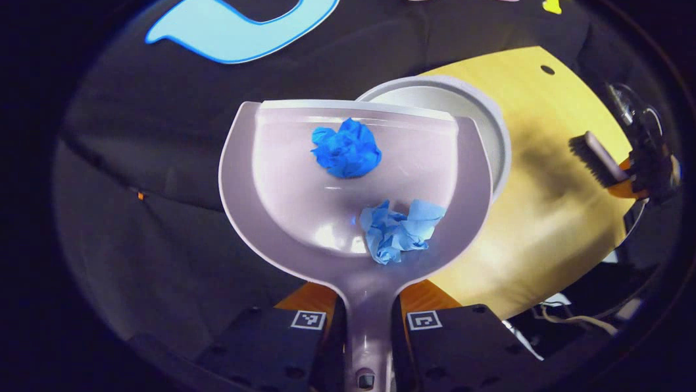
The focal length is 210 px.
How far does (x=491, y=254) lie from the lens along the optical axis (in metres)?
0.289

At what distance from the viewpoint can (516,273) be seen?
0.271 m

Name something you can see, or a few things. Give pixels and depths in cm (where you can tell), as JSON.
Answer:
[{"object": "pale lilac plastic dustpan", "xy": [287, 214], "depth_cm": 15.0}, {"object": "yellow wood-grain bench", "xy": [551, 226]}, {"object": "darker blue crumpled paper ball", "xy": [347, 147], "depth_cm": 15.0}, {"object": "white ribbed plastic garbage bin", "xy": [481, 114]}, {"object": "light blue crumpled paper wad", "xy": [399, 230], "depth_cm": 13.9}]

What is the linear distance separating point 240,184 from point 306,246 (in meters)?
0.070

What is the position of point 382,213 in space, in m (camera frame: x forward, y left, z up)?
(0.148, -0.025, -0.014)

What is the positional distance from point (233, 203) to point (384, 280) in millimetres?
109

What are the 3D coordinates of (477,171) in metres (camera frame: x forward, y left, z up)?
(0.142, -0.102, 0.022)

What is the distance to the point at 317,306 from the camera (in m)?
0.093

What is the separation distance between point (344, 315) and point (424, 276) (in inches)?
2.08

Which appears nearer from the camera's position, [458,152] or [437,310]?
[437,310]

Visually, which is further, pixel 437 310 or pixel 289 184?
pixel 289 184

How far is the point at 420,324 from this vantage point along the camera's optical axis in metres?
0.065

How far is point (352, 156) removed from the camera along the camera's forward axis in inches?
5.90

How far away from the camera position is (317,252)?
0.144 meters

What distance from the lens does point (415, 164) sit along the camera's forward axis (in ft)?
0.527

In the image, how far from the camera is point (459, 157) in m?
0.160

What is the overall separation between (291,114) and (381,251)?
0.140 meters
